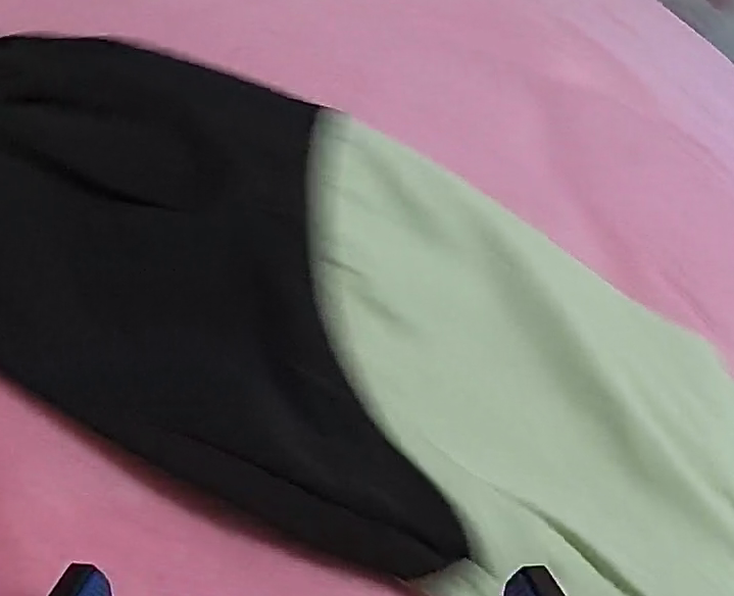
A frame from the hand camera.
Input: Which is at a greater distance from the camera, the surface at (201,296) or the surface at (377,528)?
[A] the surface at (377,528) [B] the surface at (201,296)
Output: B
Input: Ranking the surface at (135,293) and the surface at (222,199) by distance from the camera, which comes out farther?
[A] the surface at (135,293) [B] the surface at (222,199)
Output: B
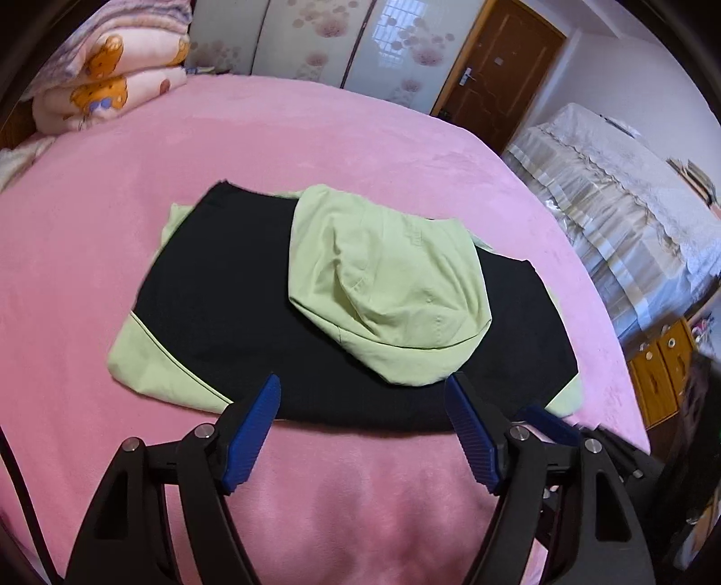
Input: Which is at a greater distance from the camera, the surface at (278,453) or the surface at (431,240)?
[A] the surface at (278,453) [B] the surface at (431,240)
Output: B
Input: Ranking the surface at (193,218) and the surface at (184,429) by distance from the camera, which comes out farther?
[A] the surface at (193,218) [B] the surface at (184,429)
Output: A
